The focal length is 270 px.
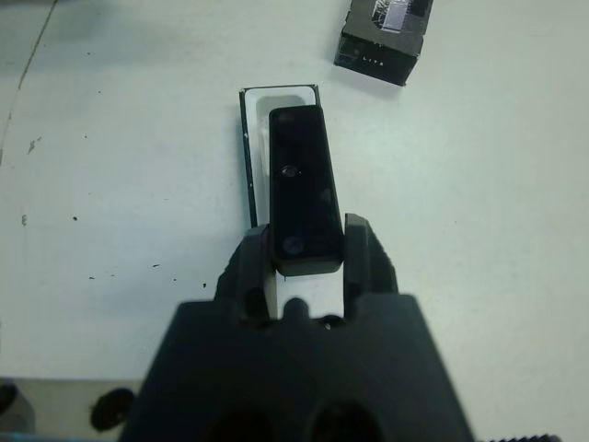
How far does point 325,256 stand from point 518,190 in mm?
168

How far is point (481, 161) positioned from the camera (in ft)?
0.62

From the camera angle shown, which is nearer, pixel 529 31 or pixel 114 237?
pixel 114 237

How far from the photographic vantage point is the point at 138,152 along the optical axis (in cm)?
17.6

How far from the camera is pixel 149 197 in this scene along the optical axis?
17.1cm

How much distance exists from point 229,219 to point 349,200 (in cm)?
7.8

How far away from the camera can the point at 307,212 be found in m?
0.11

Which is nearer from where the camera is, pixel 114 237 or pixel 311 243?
pixel 311 243

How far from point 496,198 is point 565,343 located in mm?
103

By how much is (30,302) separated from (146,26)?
19.9 cm

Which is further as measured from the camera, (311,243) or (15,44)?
(15,44)

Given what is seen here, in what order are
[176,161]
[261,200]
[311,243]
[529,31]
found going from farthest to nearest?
[529,31] → [176,161] → [261,200] → [311,243]

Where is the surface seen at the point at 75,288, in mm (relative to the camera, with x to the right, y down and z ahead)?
(-134, 31, 159)

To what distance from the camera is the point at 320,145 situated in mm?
125

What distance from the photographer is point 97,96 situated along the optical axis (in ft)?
0.59

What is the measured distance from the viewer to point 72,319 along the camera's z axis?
155 millimetres

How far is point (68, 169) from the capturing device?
0.17 meters

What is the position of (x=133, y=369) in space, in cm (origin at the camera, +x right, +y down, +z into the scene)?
(-9.6, 7.5, 15.3)

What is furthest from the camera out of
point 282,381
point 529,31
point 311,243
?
point 529,31

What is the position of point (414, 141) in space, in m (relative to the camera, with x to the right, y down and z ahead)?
(0.077, -0.066, 0.190)

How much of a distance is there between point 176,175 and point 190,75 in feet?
0.24

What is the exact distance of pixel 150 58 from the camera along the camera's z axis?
189 mm

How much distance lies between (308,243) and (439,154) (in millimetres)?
137
